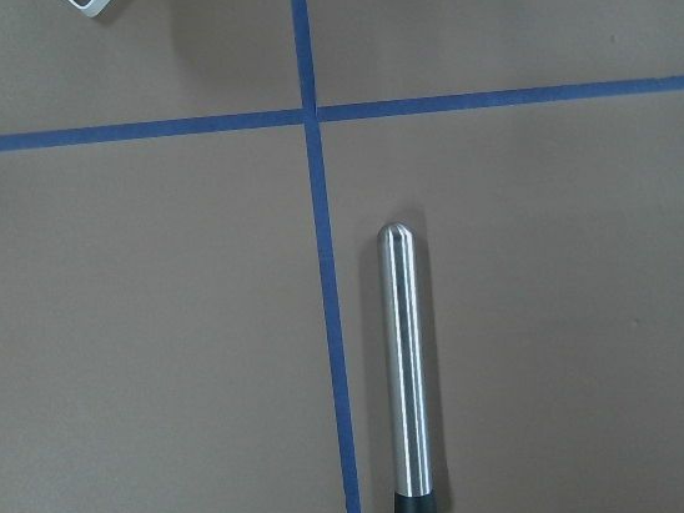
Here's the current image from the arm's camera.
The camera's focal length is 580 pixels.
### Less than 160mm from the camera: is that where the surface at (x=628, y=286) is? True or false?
false

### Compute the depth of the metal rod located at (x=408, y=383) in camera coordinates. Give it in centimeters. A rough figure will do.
about 38cm

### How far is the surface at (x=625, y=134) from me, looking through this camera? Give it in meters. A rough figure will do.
about 0.38m

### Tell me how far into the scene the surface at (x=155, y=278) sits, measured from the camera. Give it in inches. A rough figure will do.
about 15in

